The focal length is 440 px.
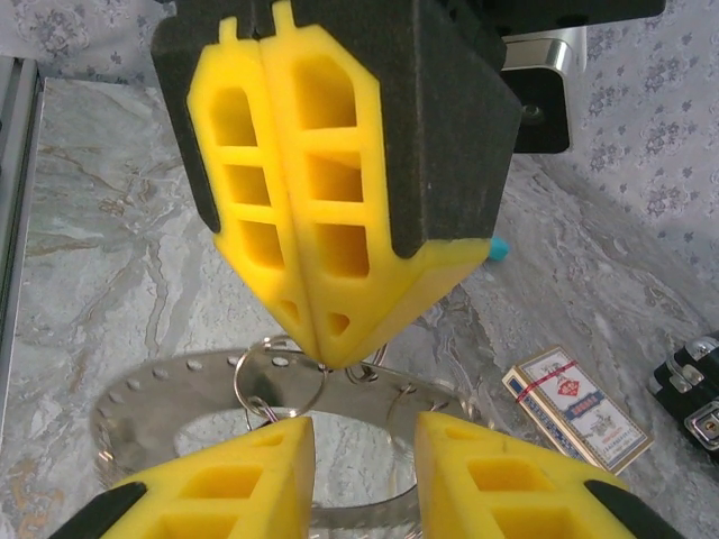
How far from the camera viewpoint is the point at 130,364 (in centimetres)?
25.3

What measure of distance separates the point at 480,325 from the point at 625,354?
14.1 centimetres

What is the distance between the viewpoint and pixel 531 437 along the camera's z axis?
0.961 ft

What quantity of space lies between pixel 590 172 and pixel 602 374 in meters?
0.455

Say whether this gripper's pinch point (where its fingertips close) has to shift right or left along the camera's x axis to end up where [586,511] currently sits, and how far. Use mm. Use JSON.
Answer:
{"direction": "right", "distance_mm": 28}

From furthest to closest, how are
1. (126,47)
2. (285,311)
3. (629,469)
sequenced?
(126,47) → (629,469) → (285,311)

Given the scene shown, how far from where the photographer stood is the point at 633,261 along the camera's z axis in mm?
522

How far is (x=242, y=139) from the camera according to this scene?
0.247ft

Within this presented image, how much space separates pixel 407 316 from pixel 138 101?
0.514 metres

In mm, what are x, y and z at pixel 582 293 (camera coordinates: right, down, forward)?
(223, 24, 439)

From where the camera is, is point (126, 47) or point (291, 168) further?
point (126, 47)

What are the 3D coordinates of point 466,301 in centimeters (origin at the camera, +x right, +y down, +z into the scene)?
(9.2, 2.7, 38.0)

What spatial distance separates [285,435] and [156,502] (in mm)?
25

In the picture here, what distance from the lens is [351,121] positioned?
0.217ft

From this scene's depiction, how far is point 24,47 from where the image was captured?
477 millimetres

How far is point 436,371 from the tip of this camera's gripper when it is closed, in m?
0.229

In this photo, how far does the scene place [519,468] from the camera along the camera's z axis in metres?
0.071

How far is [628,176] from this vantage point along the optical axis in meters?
0.651

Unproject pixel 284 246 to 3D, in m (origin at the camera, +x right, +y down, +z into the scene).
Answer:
(-0.013, -0.004, 0.077)

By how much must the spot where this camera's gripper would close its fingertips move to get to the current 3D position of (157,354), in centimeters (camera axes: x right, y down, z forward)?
(-12.4, 1.5, 17.0)

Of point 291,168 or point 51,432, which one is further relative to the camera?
point 51,432

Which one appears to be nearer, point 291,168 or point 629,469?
point 291,168

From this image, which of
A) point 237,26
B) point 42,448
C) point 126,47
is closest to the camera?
point 237,26

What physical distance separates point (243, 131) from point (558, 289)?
42.2cm

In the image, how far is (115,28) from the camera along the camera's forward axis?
495mm

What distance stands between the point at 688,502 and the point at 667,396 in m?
0.078

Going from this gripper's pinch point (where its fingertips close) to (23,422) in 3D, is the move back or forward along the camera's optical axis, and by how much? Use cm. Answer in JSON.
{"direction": "forward", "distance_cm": 12.2}
